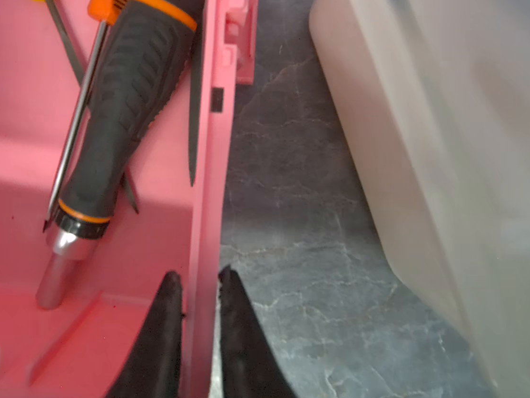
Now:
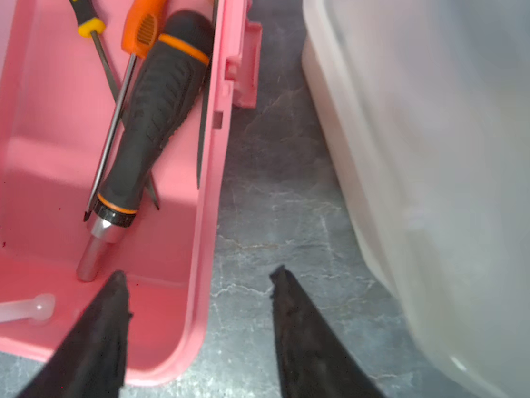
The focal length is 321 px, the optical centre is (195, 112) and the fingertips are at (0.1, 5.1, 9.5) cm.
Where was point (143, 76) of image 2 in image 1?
[112, 47]
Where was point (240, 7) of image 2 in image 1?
out of view
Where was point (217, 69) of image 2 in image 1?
[214, 32]
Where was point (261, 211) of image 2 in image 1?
[263, 209]
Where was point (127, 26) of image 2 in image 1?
out of view
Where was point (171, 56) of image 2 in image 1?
[147, 20]
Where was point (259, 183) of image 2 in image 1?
[259, 176]
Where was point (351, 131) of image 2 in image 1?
[402, 107]
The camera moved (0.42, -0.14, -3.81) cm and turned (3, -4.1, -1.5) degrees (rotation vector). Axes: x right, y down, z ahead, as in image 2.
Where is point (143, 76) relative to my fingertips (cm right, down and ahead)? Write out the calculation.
Same point in image 1: (112, 47)
Lens distortion: small
With the camera's turn undone = (112, 47) rotated by (-3, 4.1, 1.5) degrees = (138, 63)
Disparity in y = 63 - 76 = -13 px
Pixels from centre = 63 - 112 = -49 px
Depth = (focal length * move down - pixels from centre * move ahead) / disparity = (321 * (-0.14) - (-49) * (-3.81)) / (-13) = (-44.94 - 186.69) / (-13) = -231.63 / (-13) = 17.8 cm
Right of the camera ~ -2.9 cm
Down from the camera ~ -1.8 cm
Offset = (right, down, depth) - fingertips = (-2.9, -1.8, 17.8) - (0.1, 5.1, 9.5) = (-3.0, -6.9, 8.3) cm
Between the fingers? no
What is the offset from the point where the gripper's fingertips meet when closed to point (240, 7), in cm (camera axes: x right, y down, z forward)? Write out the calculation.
Same point in image 1: out of view, so can't triangulate
Estimated depth ~ 13.4 cm
Right of the camera ~ 1.9 cm
Down from the camera ~ -4.1 cm
Offset = (right, down, depth) - fingertips = (1.9, -4.1, 13.4) - (0.1, 5.1, 9.5) = (1.8, -9.2, 3.9) cm
Between the fingers? no
